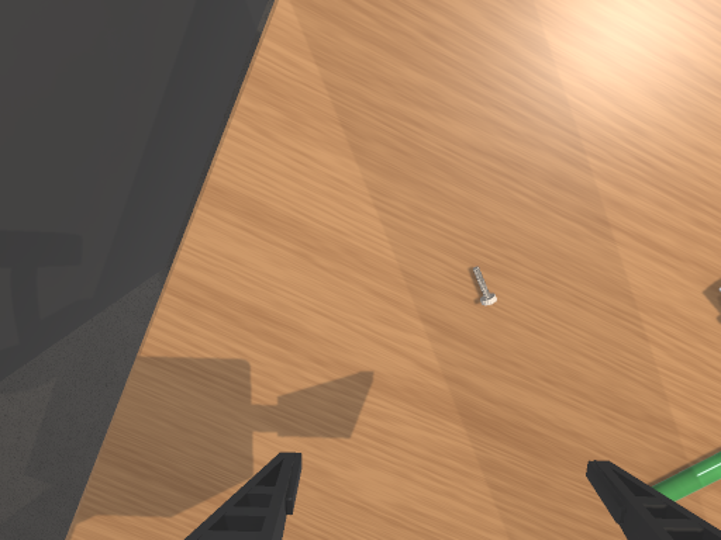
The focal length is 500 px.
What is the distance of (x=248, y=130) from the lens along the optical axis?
0.697 ft

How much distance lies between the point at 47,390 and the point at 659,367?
134.3 cm

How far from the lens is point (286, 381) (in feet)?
0.806

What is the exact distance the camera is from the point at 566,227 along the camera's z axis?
8.69 inches

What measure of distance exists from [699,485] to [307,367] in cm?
20.1

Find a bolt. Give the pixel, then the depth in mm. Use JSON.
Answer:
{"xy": [486, 296], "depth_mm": 226}

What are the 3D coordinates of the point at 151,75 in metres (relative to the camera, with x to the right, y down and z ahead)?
(-0.266, -0.249, 0.636)

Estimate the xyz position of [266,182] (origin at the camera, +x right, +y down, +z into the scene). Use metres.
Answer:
(-0.041, -0.039, 0.218)

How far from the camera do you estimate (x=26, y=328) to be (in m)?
0.621

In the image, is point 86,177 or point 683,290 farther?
point 86,177

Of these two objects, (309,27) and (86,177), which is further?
(86,177)

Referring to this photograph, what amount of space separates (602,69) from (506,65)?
39 mm

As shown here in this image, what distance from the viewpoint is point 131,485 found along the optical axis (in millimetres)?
266

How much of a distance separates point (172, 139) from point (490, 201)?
712 mm

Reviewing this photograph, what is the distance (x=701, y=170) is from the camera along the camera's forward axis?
8.36 inches

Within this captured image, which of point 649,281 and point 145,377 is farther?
point 145,377

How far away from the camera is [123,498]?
0.268 m

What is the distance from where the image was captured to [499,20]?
0.198 meters
